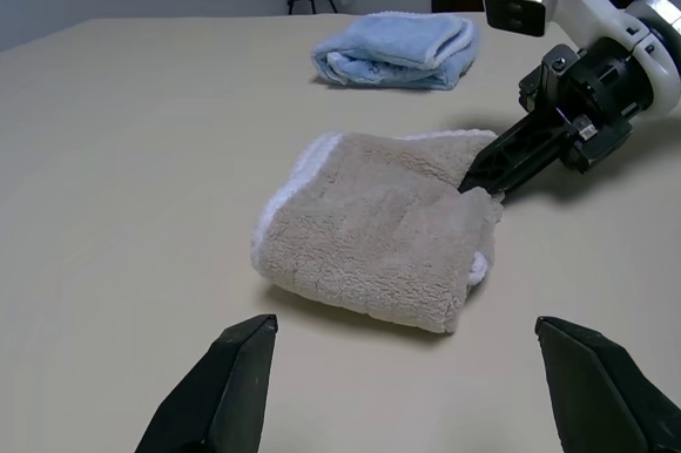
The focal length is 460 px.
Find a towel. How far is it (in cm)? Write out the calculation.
Location: (369, 231)
Opposite edges: (279, 189), (493, 239)
Apparent size = sqrt((493 - 279)^2 + (239 - 189)^2) = 220 px
True size: about 12.8 cm
Depth = focal length * true size / apparent size = 460 * 12.8 / 220 = 26.8 cm
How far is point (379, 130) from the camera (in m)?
0.419
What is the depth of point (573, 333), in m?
0.103
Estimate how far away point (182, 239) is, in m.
0.332
